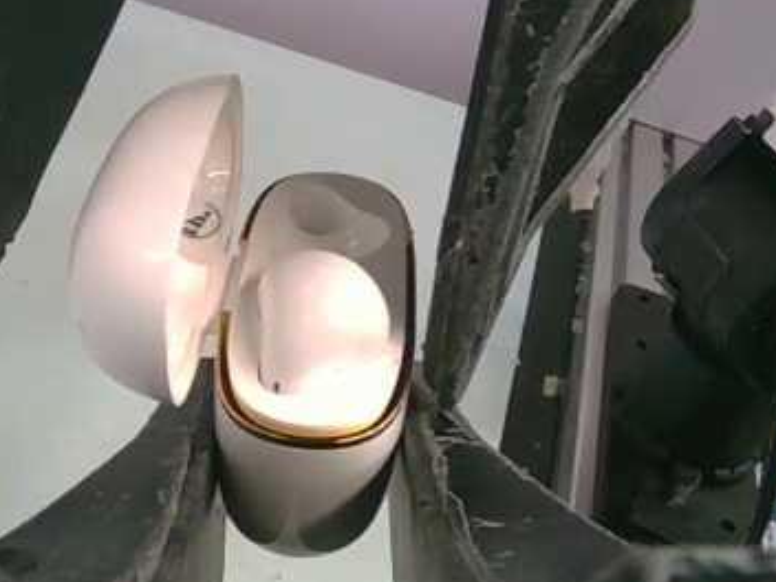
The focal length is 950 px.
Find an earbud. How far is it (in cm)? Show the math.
Pixel: (318, 294)
Edge pixels: (321, 251), (325, 390)
Size in the image = sqrt((325 - 321)^2 + (390 - 251)^2) = 139 px
Physical size: about 1.5 cm
Depth = focal length * physical size / size in the image = 950 * 1.5 / 139 = 10.3 cm
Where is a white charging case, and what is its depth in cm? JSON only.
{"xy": [162, 285], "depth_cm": 9.7}
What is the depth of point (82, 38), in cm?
14.8
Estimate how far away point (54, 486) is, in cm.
35.9
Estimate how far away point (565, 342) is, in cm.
49.6
